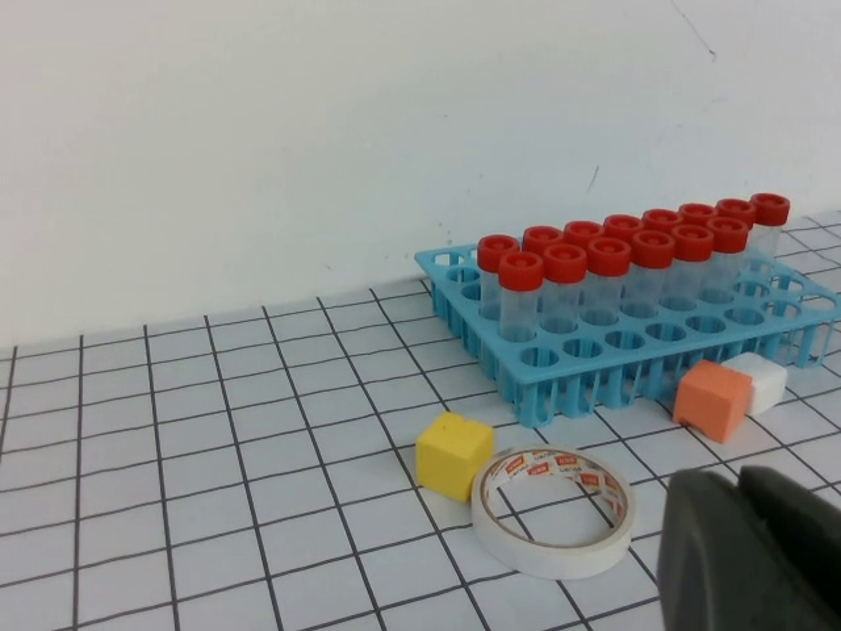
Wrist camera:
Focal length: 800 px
**Hauling the tape roll over to the orange block at (x=714, y=393), which side of the tape roll is the trailing side, right or left?
a: right
b: left**
b

**After rotating the photo 90 degrees counterclockwise, is the orange block at (x=714, y=393) higher or lower than the tape roll?
a: lower
b: higher**
b

